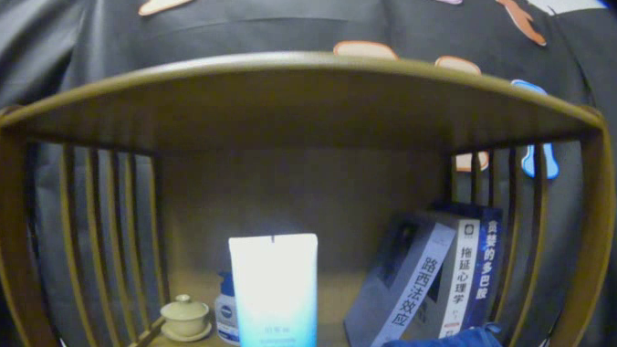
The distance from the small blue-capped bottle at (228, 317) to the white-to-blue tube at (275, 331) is 14.0 inches.
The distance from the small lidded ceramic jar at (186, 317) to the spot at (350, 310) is 11.3 inches.
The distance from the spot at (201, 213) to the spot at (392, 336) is 14.9 inches.
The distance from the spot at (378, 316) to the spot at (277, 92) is 13.6 inches.
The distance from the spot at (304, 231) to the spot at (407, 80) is 14.0 inches.
